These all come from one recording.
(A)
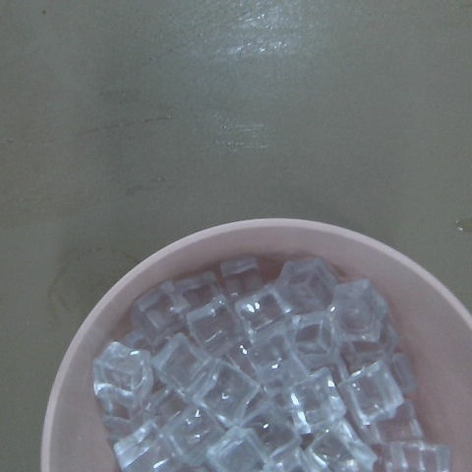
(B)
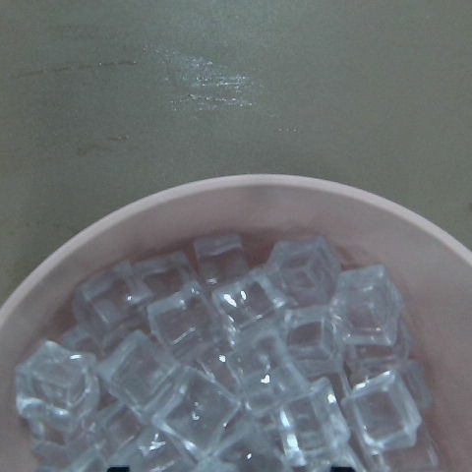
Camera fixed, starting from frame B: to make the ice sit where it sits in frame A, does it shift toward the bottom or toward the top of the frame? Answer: toward the bottom
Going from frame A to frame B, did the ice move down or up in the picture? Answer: up
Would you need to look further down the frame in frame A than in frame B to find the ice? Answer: yes
